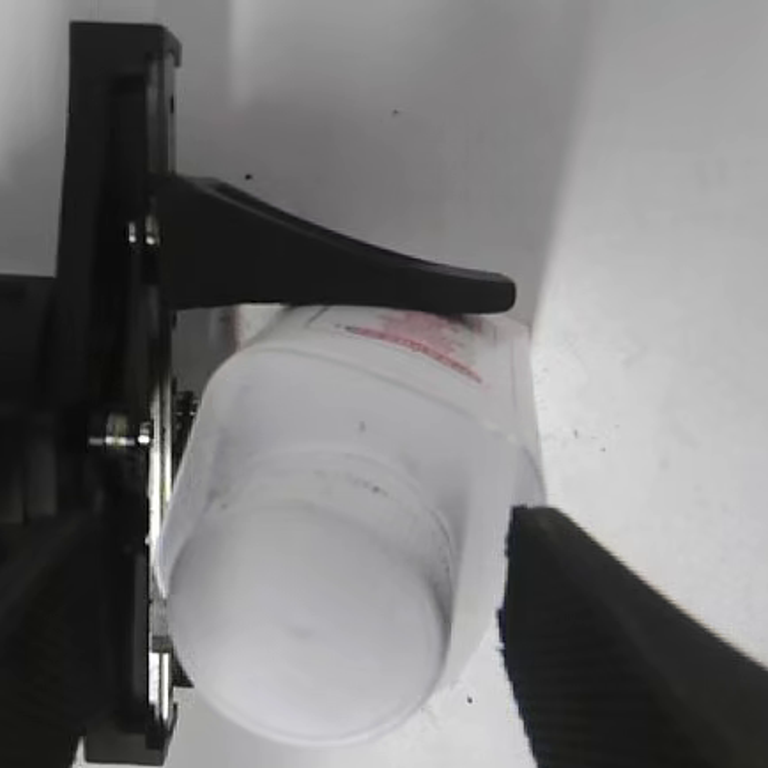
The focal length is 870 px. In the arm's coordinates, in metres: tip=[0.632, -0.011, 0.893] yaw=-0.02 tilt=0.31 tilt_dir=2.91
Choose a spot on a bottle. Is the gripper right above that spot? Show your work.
Bottle: pixel (361, 459)
Going straight down, the gripper lands at: (303, 574)
Gap right in the picture: about 0.006 m
Gap up in the picture: about 0.015 m
Picture right, in the arm's axes = (cos(yaw), sin(yaw)) = (cos(-0.02), sin(-0.02)) = (1.000, -0.020)
Picture up, in the arm's axes = (-sin(yaw), cos(yaw)) = (0.020, 1.000)
Move = gap right * picture right + gap up * picture up = 0.006 * (1.000, -0.020) + 0.015 * (0.020, 1.000) = (0.006, 0.015) m
Target = tip + move = (0.632, -0.011) + (0.006, 0.015) = (0.638, 0.004) m
Length of the move = sqrt(0.006^2 + 0.015^2) = 0.016 m
Lined up (within 0.02 m)? 0.016 < 0.02, so yes
